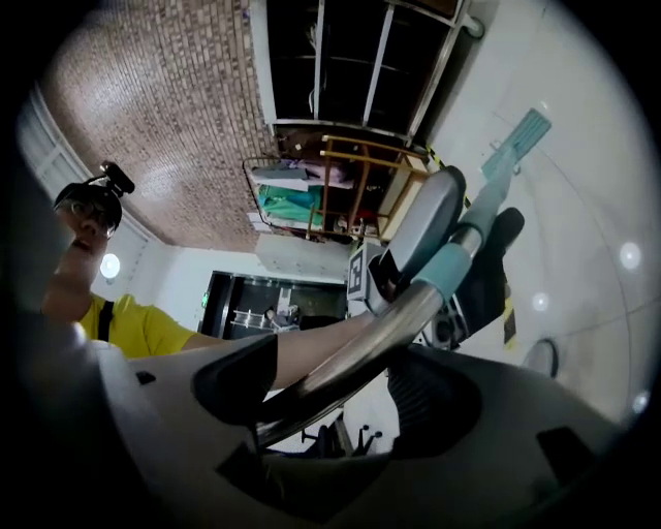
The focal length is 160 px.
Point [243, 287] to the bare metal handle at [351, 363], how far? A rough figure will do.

4.0 m

